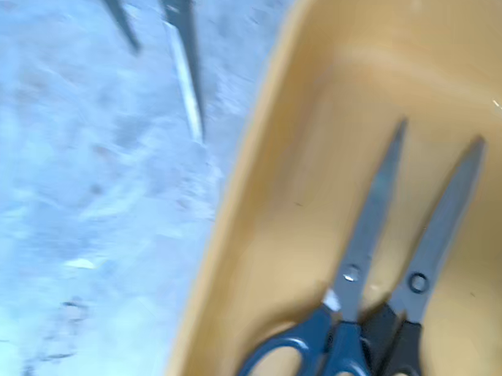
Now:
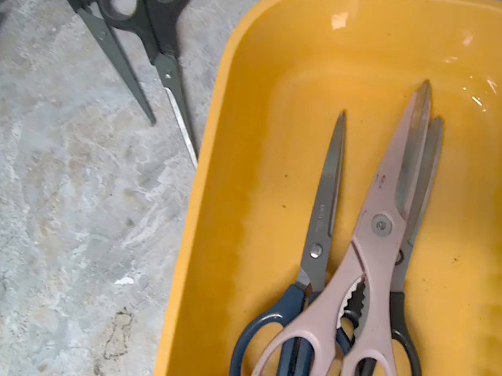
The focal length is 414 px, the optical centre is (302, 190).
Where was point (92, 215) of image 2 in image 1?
[41, 169]
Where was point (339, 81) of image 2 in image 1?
[384, 71]
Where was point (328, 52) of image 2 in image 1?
[386, 34]
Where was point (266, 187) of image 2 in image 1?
[283, 179]
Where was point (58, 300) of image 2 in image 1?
out of view
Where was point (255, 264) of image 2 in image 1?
[258, 270]
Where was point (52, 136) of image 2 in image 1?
out of view
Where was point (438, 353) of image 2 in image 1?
out of view
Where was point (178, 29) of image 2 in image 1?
out of view
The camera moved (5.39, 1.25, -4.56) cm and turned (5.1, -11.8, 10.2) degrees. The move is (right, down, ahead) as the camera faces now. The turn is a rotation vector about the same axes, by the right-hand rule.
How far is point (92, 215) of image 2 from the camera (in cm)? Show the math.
In image 1: (41, 169)
Lens distortion: small
Without the rotation = (41, 169) rotated by (-5.1, 11.8, -10.2) degrees = (150, 241)
Parallax in x = 150 - 92 = 58 px
Pixels from centre = 150 - 302 = -152 px
Depth = (focal length * move right - pixels from centre * move ahead) / parallax = (414 * 5.39 - (-152) * (-4.56)) / 58 = (2231.46 - 693.12) / 58 = 1538.34 / 58 = 26.5 cm
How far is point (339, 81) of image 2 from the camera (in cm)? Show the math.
In image 1: (384, 71)
Lens distortion: small, but non-square pixels can throw off triangulation
Depth by eye ≈ 25.2 cm
